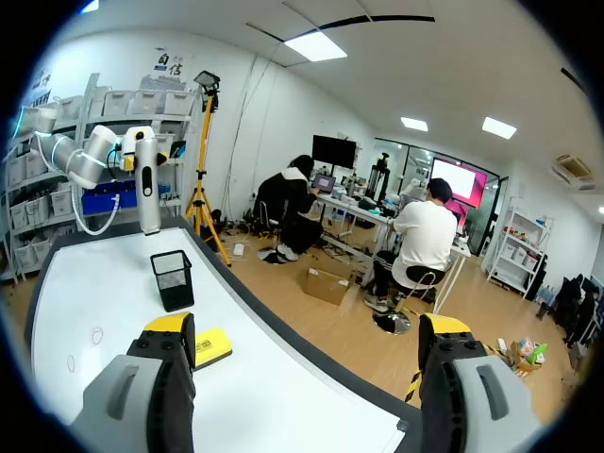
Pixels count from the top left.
- Is point [402, 311] more remote from the camera than point [342, 82]?
- no
- What is the direct line distance between point [301, 276] and point [402, 311]? Roughly is fine. Say it as you would aloud.
- one hundred eight centimetres
- Guess how far point [197, 209] is from the lens. Roughly is fine. Say it as you would aloud.
- one hundred seventy-seven centimetres
- how about point [436, 167], is it farther than 240 centimetres from the camera
- no
- How much distance separates the camera from point [421, 77]? Roughly is fine. Say it as you would aloud.
- one hundred eighty-three centimetres
- Is point [301, 276] nearer to the point the photo was taken from than point [243, 152]?
- yes
